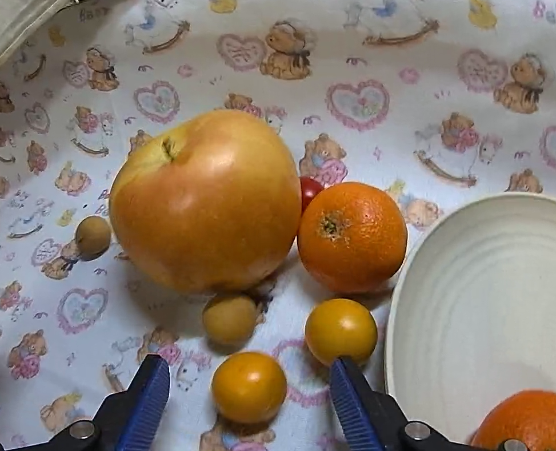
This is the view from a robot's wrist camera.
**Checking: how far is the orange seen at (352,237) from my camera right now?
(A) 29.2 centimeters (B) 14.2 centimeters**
(B) 14.2 centimeters

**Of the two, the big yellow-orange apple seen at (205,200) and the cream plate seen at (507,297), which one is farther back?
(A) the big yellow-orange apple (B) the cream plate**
(B) the cream plate

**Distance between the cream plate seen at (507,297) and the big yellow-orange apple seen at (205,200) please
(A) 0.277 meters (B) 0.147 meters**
(B) 0.147 meters

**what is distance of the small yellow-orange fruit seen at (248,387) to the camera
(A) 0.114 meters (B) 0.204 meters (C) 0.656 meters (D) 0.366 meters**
(A) 0.114 meters

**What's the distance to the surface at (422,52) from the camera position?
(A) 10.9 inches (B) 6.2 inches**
(B) 6.2 inches

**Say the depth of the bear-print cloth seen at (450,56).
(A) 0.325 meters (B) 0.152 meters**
(B) 0.152 meters

